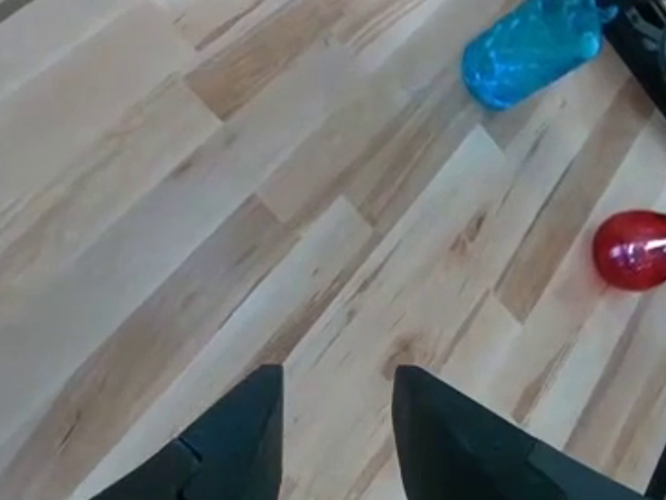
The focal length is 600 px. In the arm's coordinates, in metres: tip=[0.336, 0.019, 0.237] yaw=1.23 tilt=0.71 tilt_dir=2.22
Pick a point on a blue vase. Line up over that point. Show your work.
Blue vase: at (542, 39)
Going straight down, the gripper lands at: (125, 416)
Offset right in the image ≈ 0.262 m
Offset up in the image ≈ 0.263 m
Image right, in the arm's axes = (cos(yaw), sin(yaw)) = (cos(1.23), sin(1.23)) = (0.334, 0.942)
Image up, in the arm's axes = (-sin(yaw), cos(yaw)) = (-0.942, 0.334)
Move = offset right * image right + offset up * image up = 0.262 * (0.334, 0.942) + 0.263 * (-0.942, 0.334) = (-0.160, 0.335) m
Goal = tip + move = (0.336, 0.019) + (-0.160, 0.335) = (0.176, 0.354) m
Distance to move = sqrt((-0.160)^2 + 0.335^2) = 0.371 m
Lined up to begin with (within 0.02 m)? 0.371 >= 0.02, so no
